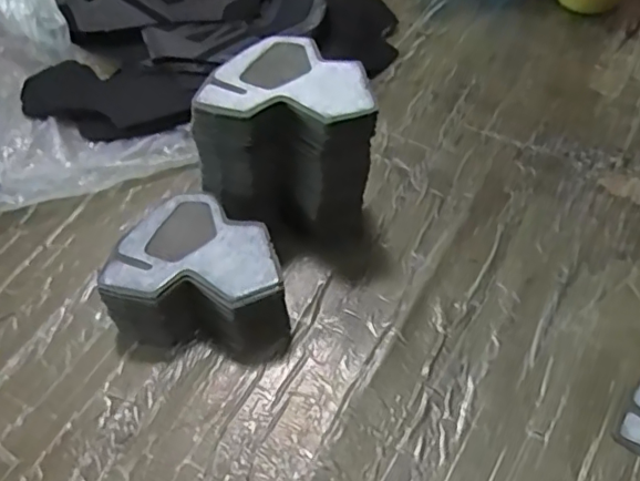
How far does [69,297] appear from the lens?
49.1cm

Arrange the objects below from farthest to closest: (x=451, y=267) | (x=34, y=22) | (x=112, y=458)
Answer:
(x=34, y=22)
(x=451, y=267)
(x=112, y=458)

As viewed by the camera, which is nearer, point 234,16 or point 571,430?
point 571,430

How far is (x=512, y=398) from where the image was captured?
440 millimetres

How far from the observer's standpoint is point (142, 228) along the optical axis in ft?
1.50

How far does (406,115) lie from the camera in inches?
23.39

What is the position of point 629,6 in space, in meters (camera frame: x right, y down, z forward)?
(0.334, -0.253, 0.668)

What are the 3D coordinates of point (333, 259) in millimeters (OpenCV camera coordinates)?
(11, 16, 508)

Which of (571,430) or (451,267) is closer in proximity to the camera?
(571,430)

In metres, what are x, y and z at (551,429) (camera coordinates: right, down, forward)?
(0.160, 0.130, 0.427)

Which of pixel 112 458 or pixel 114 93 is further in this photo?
pixel 114 93

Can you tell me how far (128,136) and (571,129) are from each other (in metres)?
0.41

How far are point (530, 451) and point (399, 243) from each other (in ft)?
0.61

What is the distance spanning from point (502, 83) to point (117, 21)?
0.38 meters

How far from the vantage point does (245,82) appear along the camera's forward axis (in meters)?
0.44

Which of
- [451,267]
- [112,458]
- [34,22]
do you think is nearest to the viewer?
[112,458]

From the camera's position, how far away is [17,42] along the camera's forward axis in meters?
0.63

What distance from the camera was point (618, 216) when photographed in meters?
0.52

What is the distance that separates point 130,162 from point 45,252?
105 mm

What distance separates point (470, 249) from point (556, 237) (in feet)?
0.24

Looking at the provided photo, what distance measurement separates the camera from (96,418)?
1.426 ft

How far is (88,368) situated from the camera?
45.6cm

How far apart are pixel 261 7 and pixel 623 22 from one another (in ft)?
1.25
